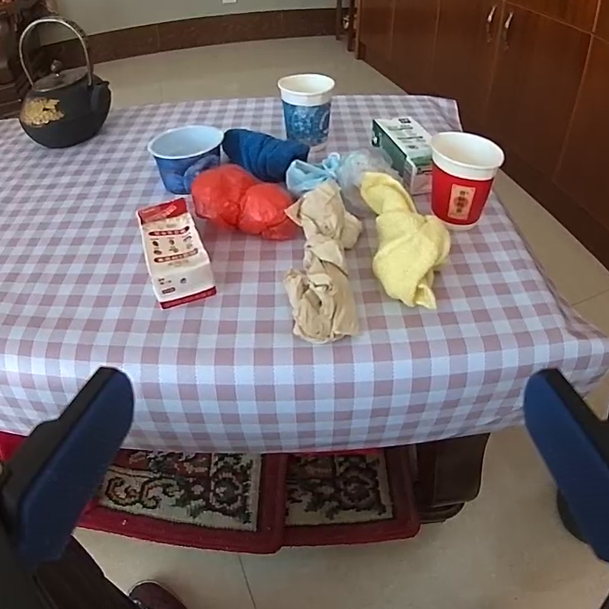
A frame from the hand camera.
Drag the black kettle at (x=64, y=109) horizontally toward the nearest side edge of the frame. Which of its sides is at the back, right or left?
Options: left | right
right

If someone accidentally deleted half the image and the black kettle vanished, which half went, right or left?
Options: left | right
left

